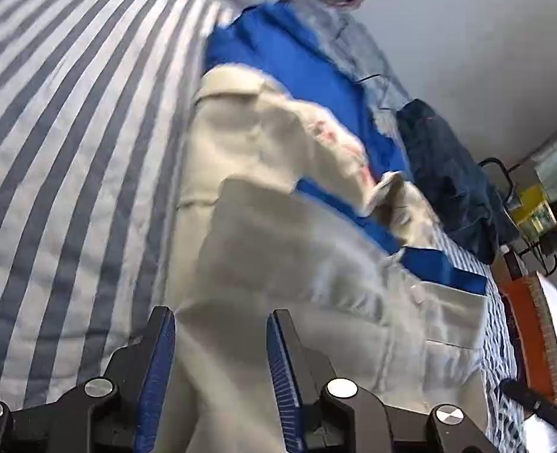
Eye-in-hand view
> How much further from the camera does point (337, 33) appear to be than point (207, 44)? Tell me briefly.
The extra depth of point (337, 33) over point (207, 44) is 58.0 cm.
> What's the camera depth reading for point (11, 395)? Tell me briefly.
In camera coordinates, point (11, 395) has a depth of 11.0 cm.
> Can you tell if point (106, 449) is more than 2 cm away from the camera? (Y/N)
Y
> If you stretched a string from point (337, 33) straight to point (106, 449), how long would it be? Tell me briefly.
The estimated distance from point (106, 449) to point (337, 33) is 109.4 cm.
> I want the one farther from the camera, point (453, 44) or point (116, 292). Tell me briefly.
Of the two, point (453, 44) and point (116, 292), the farther is point (453, 44).
